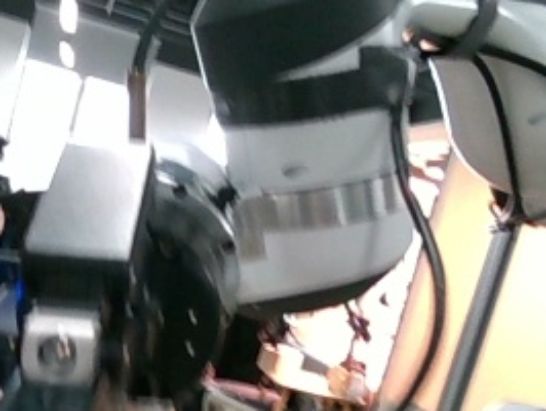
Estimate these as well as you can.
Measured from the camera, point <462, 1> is 0.512m away.
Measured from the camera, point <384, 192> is 0.409m away.
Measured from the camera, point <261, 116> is 0.410m away.
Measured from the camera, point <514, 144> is 0.586m away.
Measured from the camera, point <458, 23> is 0.516m away.
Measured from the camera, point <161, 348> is 0.312m away.
